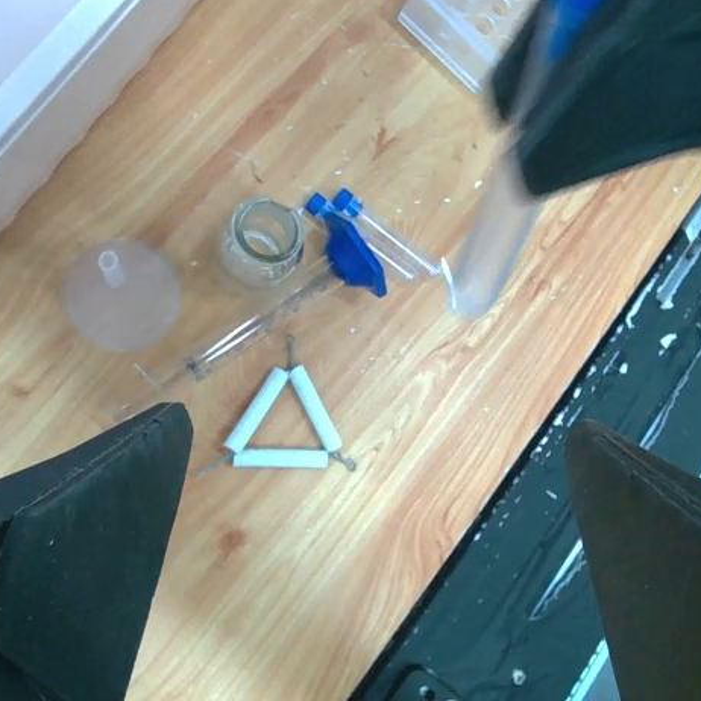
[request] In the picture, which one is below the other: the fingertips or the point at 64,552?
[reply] the point at 64,552
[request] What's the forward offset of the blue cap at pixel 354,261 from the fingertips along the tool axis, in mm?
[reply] roughly 190 mm
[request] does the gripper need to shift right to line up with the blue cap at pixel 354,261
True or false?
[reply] false
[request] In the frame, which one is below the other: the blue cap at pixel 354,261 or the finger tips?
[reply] the finger tips
